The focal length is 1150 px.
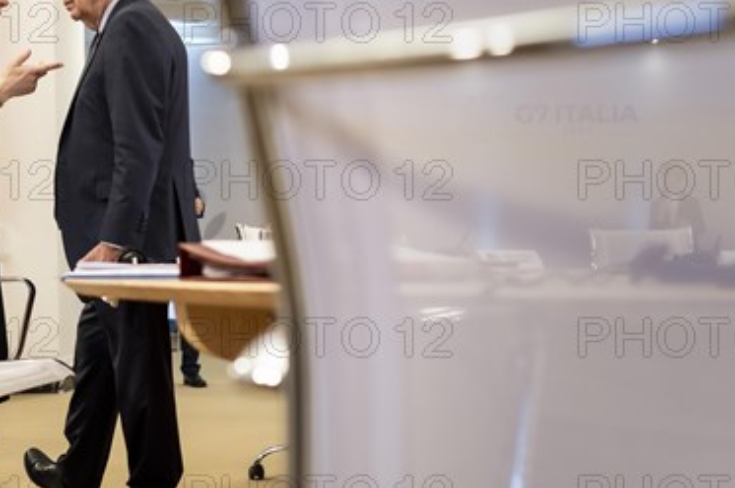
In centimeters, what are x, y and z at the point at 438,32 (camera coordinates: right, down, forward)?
(4, -12, 64)

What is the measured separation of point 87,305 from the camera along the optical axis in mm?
3035

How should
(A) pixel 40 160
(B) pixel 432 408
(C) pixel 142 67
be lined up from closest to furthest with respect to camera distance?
(B) pixel 432 408, (C) pixel 142 67, (A) pixel 40 160

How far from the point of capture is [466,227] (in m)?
0.68

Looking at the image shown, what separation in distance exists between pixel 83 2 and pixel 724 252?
257 centimetres

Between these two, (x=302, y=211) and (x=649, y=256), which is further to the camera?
(x=302, y=211)

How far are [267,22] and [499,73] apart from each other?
16 cm

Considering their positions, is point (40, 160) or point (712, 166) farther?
point (40, 160)

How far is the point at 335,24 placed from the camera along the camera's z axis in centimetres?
68

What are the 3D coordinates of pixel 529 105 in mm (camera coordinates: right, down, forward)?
(91, -78, 643)

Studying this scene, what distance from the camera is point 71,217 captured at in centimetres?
284

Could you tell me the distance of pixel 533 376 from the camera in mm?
693

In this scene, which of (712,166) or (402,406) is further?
(402,406)

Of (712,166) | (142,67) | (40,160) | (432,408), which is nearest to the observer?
(712,166)

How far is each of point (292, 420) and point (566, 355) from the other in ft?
0.74

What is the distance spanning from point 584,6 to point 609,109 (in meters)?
0.06

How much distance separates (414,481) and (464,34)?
0.29 meters

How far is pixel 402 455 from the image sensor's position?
75 cm

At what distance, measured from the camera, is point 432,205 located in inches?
27.3

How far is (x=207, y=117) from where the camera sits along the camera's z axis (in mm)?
11447

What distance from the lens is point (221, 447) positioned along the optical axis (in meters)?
4.52

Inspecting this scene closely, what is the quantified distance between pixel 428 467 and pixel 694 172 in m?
0.26

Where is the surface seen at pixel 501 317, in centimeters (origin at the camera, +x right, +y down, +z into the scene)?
(8, 4, 70)
